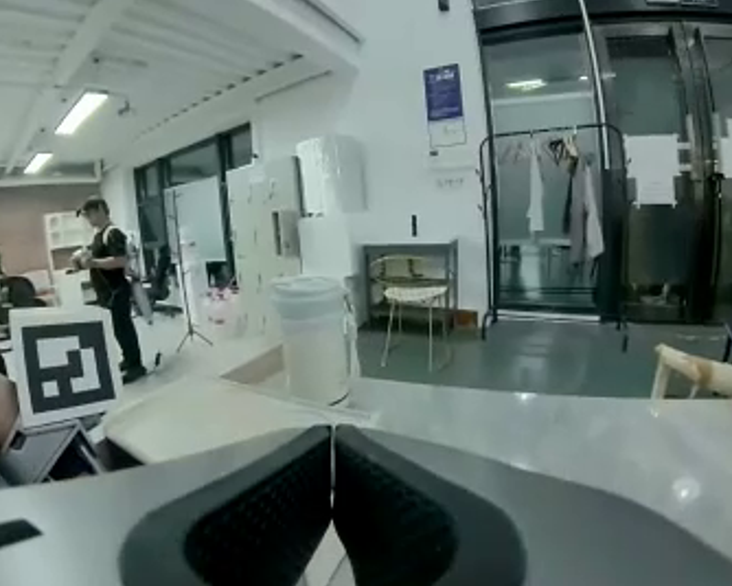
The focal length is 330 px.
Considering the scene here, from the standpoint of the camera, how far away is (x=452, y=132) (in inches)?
94.30

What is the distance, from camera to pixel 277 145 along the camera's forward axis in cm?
314.4

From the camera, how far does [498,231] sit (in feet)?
8.673

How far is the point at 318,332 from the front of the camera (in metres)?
0.382

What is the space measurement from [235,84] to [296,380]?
3.867m

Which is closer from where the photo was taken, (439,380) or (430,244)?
(439,380)

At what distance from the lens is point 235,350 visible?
3.043 m

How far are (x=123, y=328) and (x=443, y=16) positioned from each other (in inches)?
146.58

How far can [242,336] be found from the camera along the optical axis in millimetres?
3400

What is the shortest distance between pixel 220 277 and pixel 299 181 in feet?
7.554

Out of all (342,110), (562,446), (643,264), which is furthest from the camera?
(342,110)

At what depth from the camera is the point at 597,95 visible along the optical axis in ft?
6.728

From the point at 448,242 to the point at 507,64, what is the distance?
1602mm

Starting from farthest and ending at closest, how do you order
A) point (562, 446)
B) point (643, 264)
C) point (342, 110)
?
point (342, 110)
point (643, 264)
point (562, 446)

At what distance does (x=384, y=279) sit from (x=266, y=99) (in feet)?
7.505

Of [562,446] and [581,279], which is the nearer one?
[562,446]

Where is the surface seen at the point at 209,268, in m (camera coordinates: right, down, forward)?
(-2.218, -0.326, 4.386)

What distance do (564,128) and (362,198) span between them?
66.28 inches

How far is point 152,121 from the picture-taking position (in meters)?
3.654

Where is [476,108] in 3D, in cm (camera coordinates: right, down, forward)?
(86.9, -139.2, 227.9)

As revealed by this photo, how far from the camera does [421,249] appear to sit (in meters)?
2.474

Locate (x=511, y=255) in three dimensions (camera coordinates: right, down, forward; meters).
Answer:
(1.223, -0.301, 2.674)
